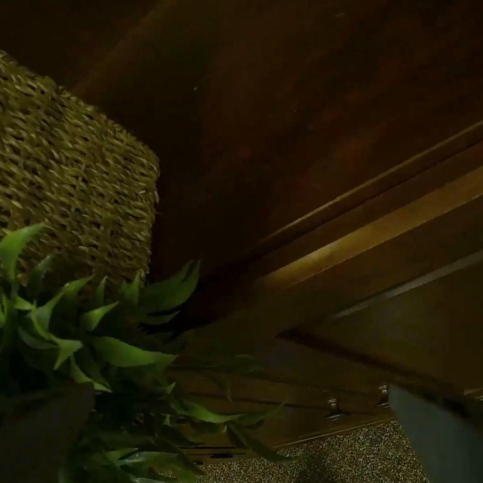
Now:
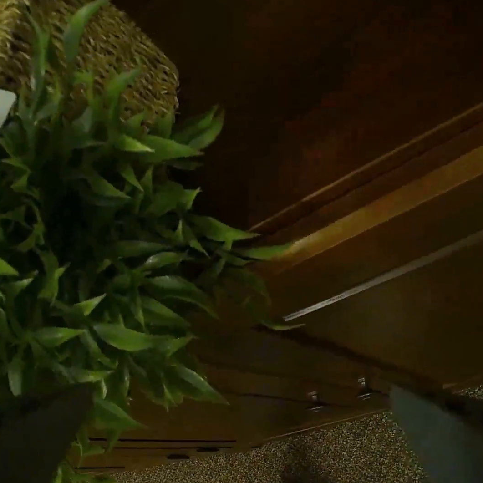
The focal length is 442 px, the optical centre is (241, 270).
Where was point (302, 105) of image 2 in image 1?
[329, 101]
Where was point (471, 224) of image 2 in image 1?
out of view
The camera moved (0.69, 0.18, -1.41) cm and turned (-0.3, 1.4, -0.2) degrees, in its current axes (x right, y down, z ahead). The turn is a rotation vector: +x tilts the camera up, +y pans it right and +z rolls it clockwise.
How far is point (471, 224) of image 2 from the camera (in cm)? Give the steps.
In image 1: out of view, so can't triangulate
Depth ≈ 22.2 cm
